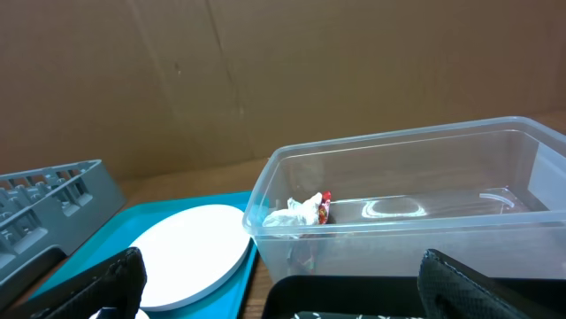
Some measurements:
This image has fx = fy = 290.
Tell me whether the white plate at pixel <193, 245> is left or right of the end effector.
left

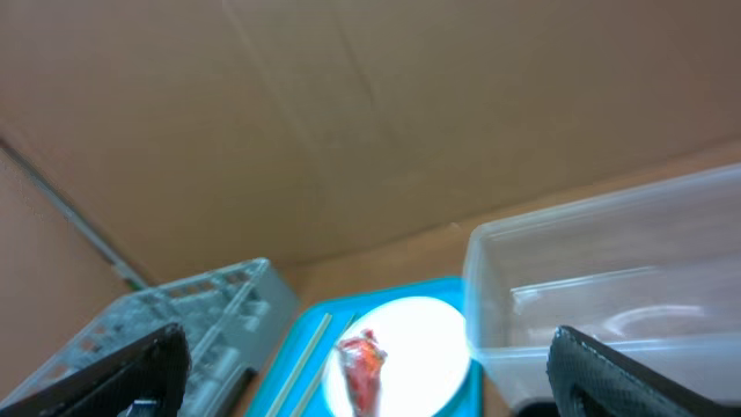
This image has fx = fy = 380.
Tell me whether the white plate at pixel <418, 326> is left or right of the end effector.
right

